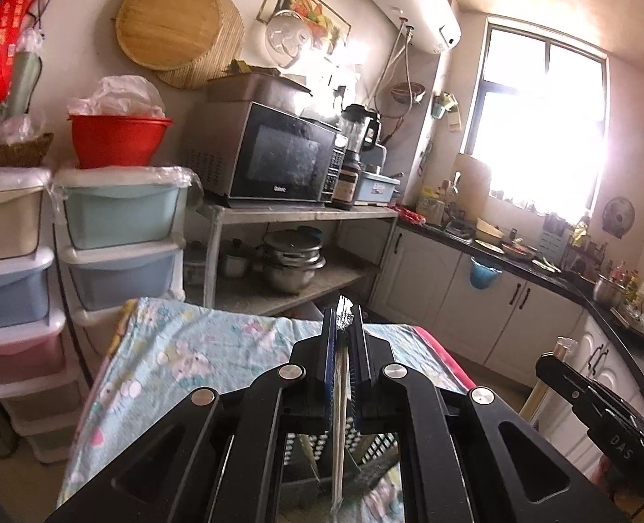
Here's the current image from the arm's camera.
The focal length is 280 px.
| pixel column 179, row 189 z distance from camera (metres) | 0.612 |
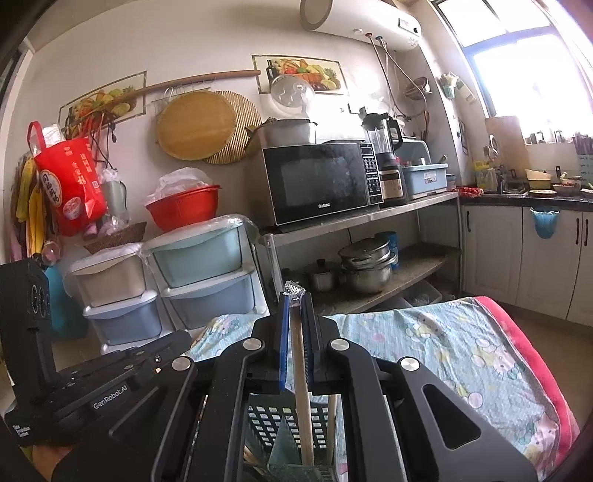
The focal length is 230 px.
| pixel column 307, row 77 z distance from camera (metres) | 1.079 |
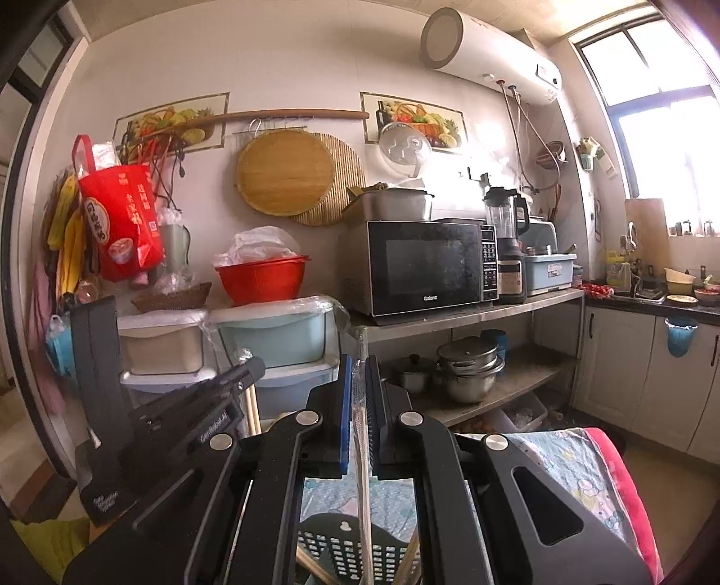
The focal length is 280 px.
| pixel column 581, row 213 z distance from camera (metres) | 1.190 |
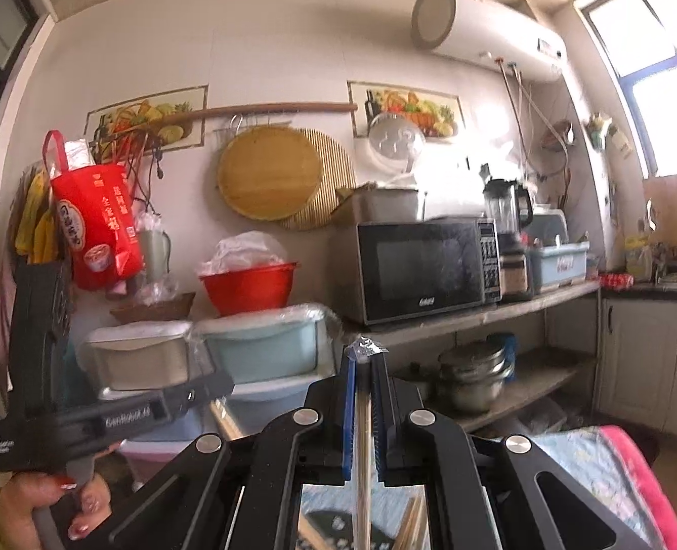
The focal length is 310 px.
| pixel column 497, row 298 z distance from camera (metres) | 0.901 |
